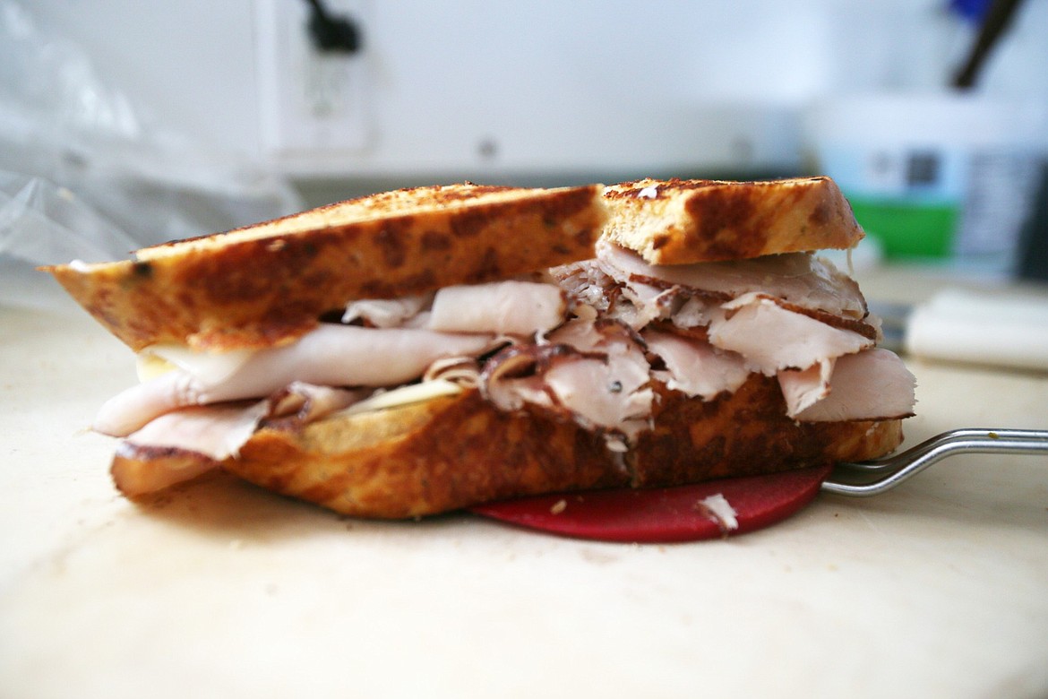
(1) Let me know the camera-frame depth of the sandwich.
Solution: 20 cm
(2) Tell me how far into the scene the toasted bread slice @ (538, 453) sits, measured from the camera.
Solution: 20 cm
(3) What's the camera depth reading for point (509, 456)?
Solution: 19 cm
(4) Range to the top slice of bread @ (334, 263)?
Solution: 19 cm
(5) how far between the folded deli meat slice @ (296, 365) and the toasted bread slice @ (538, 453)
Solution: 4 cm
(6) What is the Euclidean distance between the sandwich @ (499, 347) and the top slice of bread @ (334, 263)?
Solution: 3 cm
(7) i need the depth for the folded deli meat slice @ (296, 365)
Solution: 19 cm
